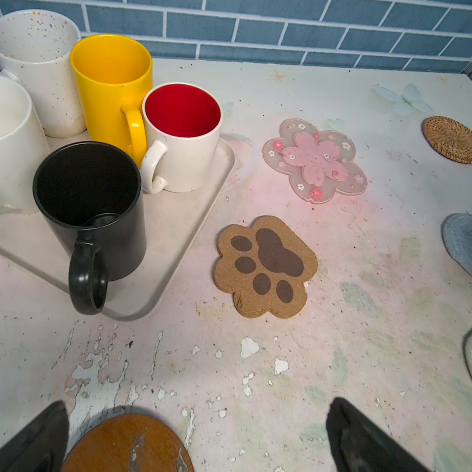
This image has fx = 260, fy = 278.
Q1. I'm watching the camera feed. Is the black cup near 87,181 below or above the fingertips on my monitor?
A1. Above.

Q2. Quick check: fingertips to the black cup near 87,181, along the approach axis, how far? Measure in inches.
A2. About 7.5 inches.

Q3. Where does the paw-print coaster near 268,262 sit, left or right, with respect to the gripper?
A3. Right.

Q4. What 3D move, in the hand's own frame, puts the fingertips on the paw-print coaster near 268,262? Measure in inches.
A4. Right 3.2 inches; down 2.5 inches; forward 8.2 inches.

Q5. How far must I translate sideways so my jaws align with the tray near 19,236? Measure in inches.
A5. Left 7.5 inches.

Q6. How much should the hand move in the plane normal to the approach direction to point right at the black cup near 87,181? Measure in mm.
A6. Left 106 millimetres; up 30 millimetres.

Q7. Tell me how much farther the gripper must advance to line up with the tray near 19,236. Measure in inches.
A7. About 7.7 inches.

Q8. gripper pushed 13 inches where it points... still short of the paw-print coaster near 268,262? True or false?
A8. False.

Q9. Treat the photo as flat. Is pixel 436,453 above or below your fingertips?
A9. Below.

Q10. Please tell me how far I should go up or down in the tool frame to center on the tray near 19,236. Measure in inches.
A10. Down 1.0 inches.

